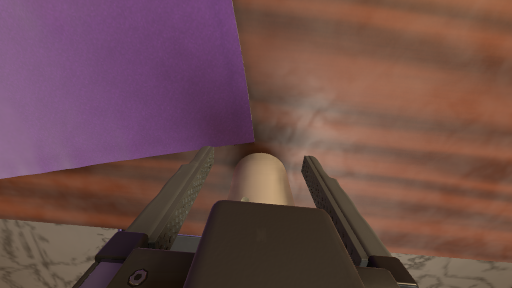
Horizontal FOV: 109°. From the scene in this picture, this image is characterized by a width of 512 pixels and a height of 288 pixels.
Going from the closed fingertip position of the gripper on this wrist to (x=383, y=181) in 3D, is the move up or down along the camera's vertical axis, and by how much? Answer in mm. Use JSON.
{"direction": "down", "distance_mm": 30}

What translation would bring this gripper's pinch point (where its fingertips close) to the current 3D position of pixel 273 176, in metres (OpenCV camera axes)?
(0.013, 0.014, -0.010)

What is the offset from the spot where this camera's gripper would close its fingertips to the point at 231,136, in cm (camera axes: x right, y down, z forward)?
(-2.8, -2.2, 2.3)

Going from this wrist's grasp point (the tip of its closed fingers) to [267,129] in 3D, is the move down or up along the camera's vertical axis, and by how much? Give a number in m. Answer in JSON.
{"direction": "up", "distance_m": 0.029}

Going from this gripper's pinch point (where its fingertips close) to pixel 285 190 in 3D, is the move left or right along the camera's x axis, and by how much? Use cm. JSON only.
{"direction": "right", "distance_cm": 2.2}

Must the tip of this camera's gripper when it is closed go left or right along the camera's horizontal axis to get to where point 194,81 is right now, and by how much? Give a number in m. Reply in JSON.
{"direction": "left", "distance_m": 0.060}

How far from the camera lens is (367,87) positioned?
0.177 metres

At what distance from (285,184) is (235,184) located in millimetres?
43

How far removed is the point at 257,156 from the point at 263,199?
0.068m

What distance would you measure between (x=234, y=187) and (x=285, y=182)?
0.148ft

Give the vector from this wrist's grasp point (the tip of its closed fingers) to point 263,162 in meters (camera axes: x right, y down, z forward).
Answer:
(0.005, 0.004, 0.009)

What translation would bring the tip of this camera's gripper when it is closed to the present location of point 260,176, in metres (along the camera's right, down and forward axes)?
(0.001, 0.013, -0.014)

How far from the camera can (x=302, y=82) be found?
0.176m

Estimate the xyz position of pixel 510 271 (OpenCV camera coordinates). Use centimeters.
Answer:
(184.7, 92.5, 133.5)

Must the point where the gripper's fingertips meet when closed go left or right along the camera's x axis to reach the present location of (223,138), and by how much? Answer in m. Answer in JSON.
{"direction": "left", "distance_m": 0.036}

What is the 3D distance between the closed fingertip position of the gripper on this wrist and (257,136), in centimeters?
3.6

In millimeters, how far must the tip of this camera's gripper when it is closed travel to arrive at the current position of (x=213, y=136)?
57

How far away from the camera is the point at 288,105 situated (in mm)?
184

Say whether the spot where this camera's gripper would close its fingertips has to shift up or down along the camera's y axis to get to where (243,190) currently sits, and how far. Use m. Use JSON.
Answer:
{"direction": "down", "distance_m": 0.022}

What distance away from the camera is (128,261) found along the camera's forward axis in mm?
53
